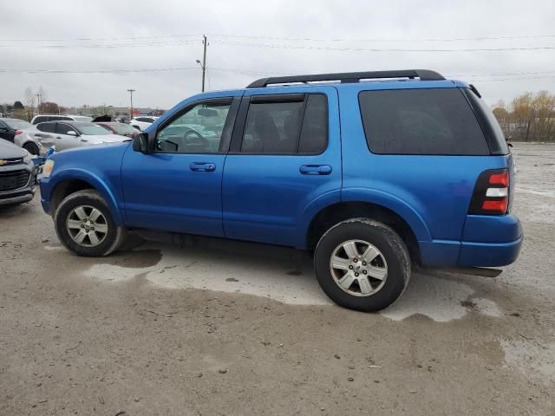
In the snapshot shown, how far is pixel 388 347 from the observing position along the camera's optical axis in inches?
120

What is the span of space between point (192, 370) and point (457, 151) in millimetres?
2406

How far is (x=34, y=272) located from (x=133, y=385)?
2.45 meters

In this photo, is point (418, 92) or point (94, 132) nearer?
point (418, 92)

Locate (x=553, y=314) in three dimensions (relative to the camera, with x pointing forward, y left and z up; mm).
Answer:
(3637, -2331, -897)

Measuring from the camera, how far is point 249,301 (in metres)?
3.76

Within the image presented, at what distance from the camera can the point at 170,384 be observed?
8.44ft

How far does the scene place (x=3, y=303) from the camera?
11.8 ft

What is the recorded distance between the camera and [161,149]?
14.1 feet

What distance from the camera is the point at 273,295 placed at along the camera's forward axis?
390 cm

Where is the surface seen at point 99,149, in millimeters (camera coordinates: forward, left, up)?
(4637, 1918, 630)

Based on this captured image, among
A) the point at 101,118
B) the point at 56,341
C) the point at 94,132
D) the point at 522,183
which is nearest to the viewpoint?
the point at 56,341

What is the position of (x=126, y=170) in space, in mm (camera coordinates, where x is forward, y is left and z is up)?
(4375, 1537, 383)

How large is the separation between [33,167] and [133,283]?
4362 mm

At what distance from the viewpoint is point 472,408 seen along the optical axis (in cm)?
241

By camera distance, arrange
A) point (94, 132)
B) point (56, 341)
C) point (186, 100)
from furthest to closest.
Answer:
point (94, 132) > point (186, 100) > point (56, 341)

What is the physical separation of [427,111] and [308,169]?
1.03 meters

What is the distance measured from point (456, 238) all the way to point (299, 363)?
150 cm

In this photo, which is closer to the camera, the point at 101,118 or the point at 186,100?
the point at 186,100

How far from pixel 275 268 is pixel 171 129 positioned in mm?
1784

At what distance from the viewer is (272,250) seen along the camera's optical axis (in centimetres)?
398

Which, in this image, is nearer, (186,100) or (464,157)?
(464,157)

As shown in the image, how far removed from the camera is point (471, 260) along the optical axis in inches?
129
